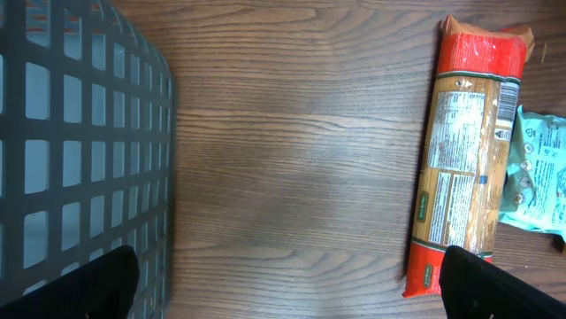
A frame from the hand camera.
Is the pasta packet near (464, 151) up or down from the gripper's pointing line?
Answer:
You'd move down.
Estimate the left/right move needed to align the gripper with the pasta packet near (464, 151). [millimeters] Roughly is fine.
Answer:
Estimate: 185 millimeters right.
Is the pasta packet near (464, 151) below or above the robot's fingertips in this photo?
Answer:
The pasta packet near (464, 151) appears above the robot's fingertips in the photo.
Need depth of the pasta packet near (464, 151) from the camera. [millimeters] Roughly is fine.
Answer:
292 millimeters from the camera.
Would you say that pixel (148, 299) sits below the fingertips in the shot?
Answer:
Yes.
